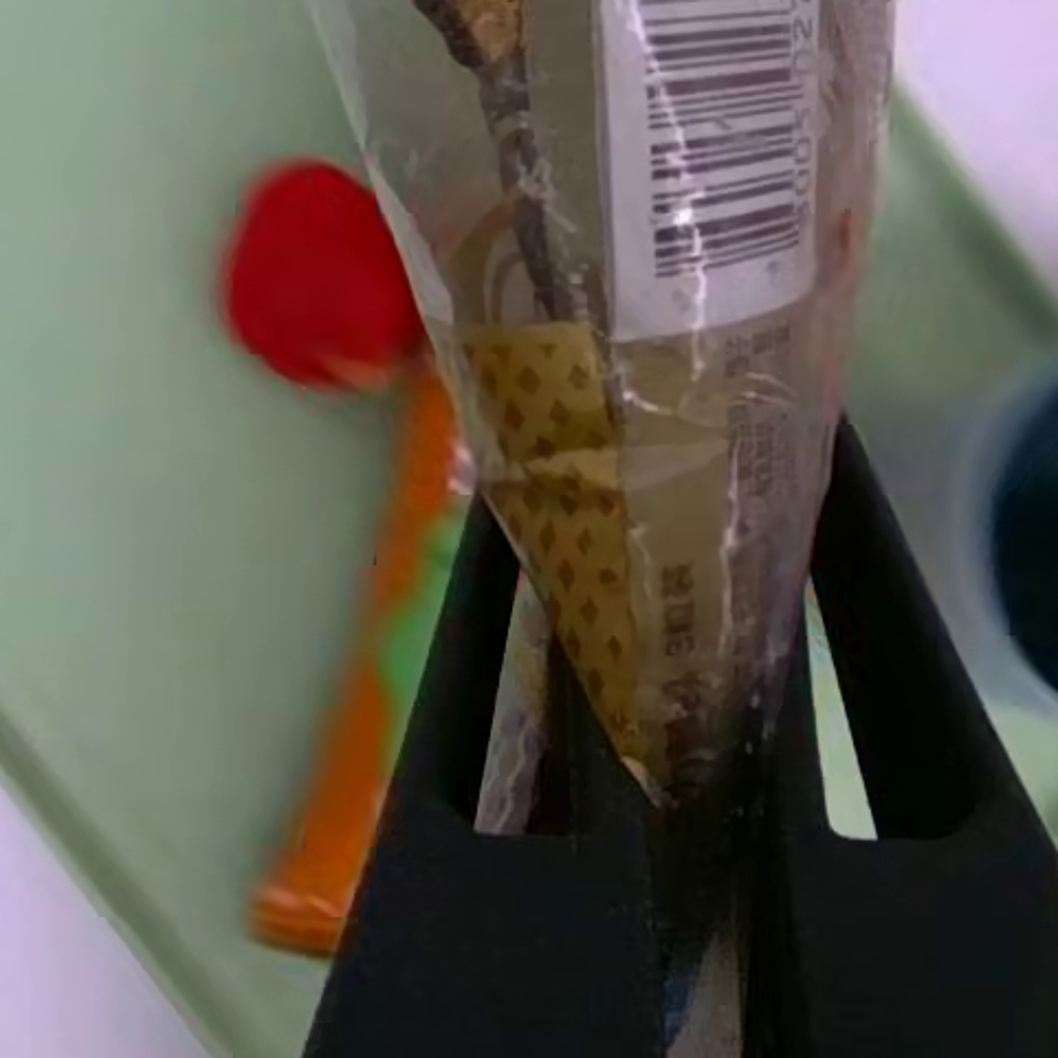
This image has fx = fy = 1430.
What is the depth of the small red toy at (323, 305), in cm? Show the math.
Physical span ≈ 5.0 cm
Edge pixels: (323, 163), (323, 386)
Span in pixels = 386 − 163 = 223 px
Depth = focal length × physical span / span in pixels = 1430 × 5.0 / 223 = 32.1 cm
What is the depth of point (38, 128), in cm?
32.7
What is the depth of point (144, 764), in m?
0.319
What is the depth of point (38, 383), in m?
0.321
